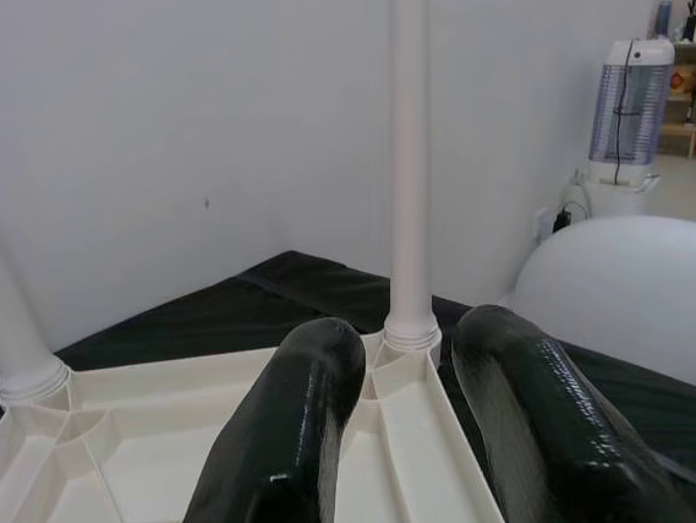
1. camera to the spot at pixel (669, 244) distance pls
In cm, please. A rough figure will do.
82
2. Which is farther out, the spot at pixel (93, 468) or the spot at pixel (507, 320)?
spot at pixel (93, 468)
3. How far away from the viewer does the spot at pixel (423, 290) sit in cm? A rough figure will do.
43
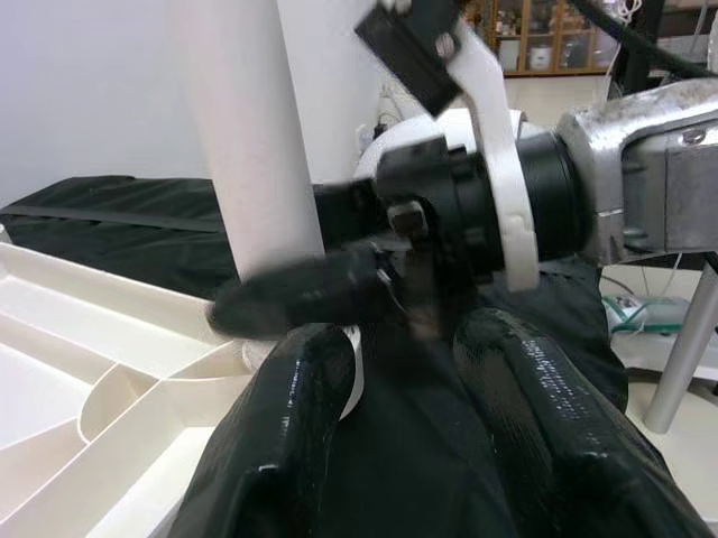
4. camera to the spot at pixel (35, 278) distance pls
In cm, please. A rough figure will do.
35
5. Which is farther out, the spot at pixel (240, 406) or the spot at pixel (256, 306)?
spot at pixel (256, 306)
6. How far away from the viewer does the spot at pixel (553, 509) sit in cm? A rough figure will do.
6
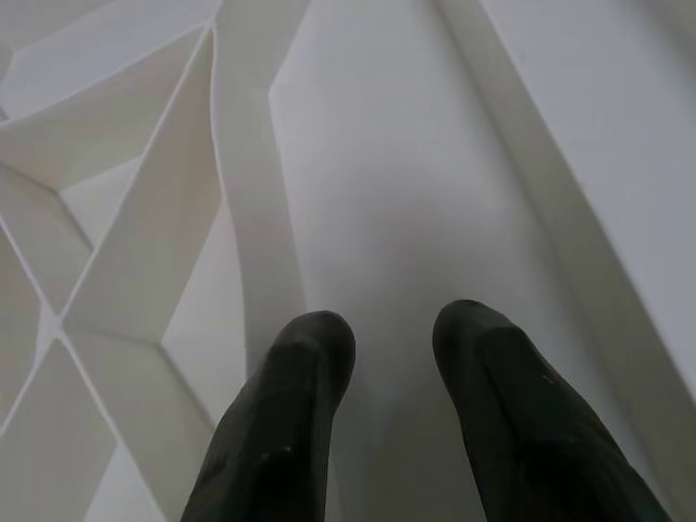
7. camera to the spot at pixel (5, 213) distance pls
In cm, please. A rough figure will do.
13
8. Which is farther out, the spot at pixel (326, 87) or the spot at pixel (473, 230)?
spot at pixel (326, 87)
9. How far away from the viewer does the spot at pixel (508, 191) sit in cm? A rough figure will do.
12
